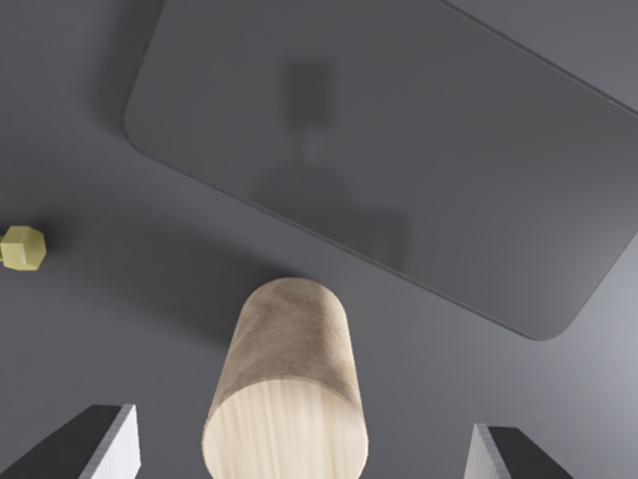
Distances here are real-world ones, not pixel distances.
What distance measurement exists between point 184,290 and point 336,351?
0.207 ft

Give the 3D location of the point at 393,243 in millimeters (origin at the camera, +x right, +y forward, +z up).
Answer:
(23, 143, -1)

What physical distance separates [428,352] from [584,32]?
111mm

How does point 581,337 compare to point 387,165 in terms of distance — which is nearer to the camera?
point 387,165

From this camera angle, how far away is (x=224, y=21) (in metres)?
0.123

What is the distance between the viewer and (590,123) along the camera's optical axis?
134 mm

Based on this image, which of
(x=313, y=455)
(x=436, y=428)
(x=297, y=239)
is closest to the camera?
(x=313, y=455)

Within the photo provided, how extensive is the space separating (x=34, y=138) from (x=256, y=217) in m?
0.072

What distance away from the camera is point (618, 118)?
133 millimetres

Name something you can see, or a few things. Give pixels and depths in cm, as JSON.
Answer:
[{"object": "phone", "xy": [398, 136], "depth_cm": 13.3}, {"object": "bolt", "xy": [9, 249], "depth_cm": 13.6}, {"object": "cylinder", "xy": [287, 398], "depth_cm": 10.0}]

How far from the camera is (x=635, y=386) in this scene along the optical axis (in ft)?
0.555

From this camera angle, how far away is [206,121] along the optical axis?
131mm

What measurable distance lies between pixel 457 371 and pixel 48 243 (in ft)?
0.479

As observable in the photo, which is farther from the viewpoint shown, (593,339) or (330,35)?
(593,339)

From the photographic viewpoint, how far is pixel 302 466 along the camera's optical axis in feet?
0.344

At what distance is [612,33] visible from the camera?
0.441 ft

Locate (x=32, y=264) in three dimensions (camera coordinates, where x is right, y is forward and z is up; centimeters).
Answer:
(-8.9, 14.1, -0.8)

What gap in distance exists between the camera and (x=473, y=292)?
0.485ft
